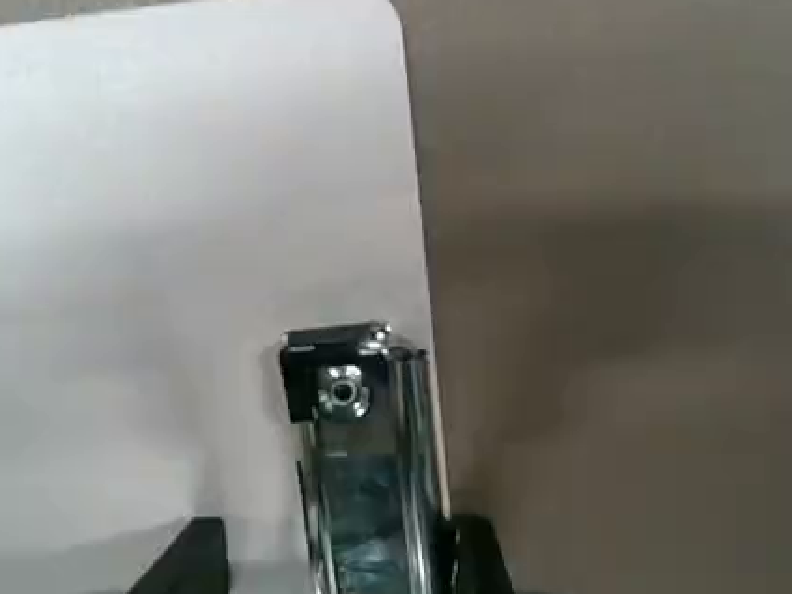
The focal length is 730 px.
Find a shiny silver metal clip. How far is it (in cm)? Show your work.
Position in the image: (359, 383)
Edge pixels: (308, 547), (445, 526)
Size in pixels = √((445 − 308)² + (547 − 526)²) = 139 px
Real size ≈ 2.7 cm
Depth = focal length × real size ÷ size in pixels = 730 × 2.7 ÷ 139 = 14.2 cm
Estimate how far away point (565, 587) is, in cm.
15.4
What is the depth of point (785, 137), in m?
0.131
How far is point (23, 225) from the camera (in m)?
0.136
